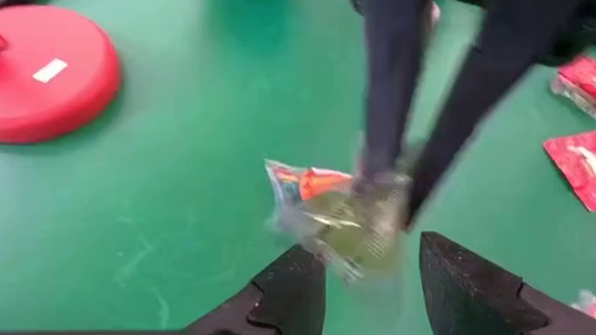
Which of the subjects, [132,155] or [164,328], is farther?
[132,155]

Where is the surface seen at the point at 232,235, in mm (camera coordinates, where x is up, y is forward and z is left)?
(-55, 332, 52)

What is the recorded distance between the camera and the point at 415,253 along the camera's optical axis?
329mm

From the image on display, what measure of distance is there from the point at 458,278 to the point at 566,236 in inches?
13.76

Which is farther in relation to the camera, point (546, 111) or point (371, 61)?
point (546, 111)

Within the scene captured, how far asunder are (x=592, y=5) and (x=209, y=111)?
34.6 cm

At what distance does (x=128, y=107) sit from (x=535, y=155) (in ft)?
1.33

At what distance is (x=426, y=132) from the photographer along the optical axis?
40.2 centimetres

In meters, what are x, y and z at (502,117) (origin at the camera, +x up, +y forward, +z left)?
(0.055, 0.417, -0.222)

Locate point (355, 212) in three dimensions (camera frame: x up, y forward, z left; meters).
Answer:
(-0.012, 0.102, -0.015)

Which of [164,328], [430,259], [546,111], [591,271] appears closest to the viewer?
[430,259]

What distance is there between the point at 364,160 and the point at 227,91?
32.2 cm

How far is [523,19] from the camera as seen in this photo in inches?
3.51

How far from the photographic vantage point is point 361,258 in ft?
0.31

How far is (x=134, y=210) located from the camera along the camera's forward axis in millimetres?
339

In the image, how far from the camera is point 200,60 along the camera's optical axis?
1.414ft

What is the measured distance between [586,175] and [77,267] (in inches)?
18.26

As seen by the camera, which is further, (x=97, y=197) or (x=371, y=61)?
(x=97, y=197)

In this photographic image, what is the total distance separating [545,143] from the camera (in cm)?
39.9

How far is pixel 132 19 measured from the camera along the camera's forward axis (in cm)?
45.6

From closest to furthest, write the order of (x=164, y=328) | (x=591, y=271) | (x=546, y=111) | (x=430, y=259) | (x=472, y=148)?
(x=430, y=259), (x=164, y=328), (x=591, y=271), (x=472, y=148), (x=546, y=111)

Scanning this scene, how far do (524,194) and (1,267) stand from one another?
0.44m

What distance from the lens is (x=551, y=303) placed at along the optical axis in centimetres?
6.2
